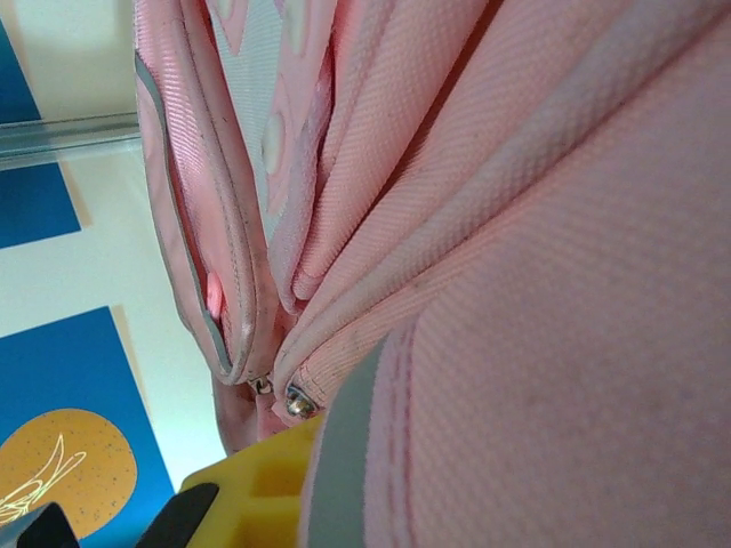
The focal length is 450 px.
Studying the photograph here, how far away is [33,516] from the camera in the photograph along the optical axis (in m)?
0.173

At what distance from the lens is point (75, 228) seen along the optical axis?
0.603 metres

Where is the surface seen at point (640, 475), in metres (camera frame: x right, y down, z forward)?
(0.024, 0.017, 0.038)

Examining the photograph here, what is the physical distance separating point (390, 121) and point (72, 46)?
1.698 ft

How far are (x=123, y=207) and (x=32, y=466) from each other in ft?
1.143

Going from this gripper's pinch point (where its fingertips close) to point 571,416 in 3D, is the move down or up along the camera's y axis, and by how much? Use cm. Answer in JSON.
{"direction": "up", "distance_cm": 2.0}

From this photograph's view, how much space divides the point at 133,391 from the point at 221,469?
0.623 m

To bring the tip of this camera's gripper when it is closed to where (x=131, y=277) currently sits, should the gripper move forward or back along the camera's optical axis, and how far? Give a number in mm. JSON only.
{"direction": "forward", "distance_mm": 530}

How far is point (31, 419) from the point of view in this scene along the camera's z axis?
1.806 ft

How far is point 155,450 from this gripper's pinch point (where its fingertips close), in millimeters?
619

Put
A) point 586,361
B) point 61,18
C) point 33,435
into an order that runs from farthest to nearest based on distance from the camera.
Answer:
point 33,435
point 61,18
point 586,361

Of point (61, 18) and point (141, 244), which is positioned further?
point (141, 244)

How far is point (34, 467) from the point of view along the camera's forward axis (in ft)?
1.788

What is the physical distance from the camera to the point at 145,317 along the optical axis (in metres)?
0.624

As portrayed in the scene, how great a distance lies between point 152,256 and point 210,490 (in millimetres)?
645

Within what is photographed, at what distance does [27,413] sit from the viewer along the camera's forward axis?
55.0 cm

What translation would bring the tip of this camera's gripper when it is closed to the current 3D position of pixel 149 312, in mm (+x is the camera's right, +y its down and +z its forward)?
(-302, 20, 533)

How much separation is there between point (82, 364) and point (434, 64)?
0.651 metres

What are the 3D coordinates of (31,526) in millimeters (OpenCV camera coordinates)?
(-123, 93, 164)

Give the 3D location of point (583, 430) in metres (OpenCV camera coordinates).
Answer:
(0.021, 0.015, 0.042)

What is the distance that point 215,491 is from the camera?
0.062m

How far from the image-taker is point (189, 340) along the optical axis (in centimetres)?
64.4

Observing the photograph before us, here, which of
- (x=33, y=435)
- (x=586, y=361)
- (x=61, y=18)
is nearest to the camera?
(x=586, y=361)

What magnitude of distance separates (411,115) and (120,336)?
0.633 metres

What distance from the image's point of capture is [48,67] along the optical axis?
0.473 metres

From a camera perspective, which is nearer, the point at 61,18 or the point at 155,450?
the point at 61,18

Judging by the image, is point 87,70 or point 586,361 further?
point 87,70
